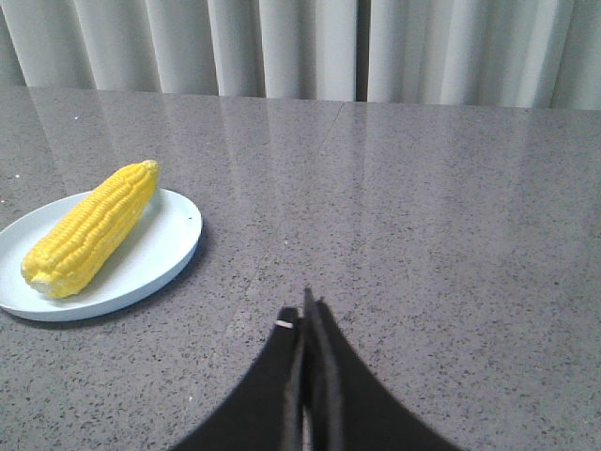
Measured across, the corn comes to 1.9 inches.
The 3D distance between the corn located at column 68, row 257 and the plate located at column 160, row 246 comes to 3.4 inches.
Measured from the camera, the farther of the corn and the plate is the plate.
